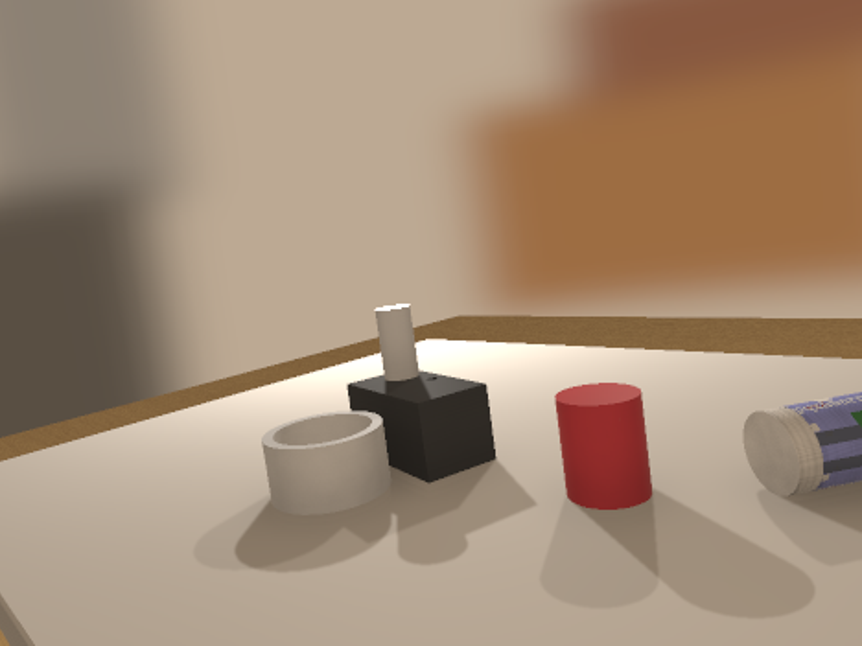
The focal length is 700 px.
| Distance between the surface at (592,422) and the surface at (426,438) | 135 mm |
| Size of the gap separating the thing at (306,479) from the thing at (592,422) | 131 mm |
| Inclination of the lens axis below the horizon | 8 degrees |
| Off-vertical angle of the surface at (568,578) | 90 degrees |
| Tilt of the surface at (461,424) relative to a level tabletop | 90 degrees |
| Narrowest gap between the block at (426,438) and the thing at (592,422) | 83 mm |
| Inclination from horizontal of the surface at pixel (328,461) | 90 degrees |
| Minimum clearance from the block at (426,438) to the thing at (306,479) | 10 mm |
